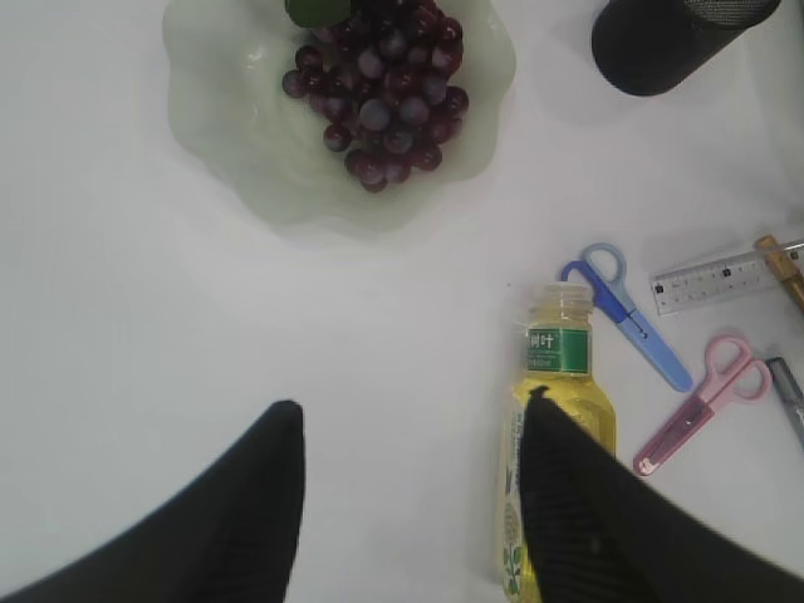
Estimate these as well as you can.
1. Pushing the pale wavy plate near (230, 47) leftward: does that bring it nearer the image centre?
No
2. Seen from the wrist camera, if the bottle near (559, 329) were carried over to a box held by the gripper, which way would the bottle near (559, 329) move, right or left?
Left
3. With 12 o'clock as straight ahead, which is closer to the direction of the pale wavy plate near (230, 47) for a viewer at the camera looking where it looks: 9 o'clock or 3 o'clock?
9 o'clock
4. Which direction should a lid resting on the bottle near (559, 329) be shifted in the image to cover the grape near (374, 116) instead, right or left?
Left
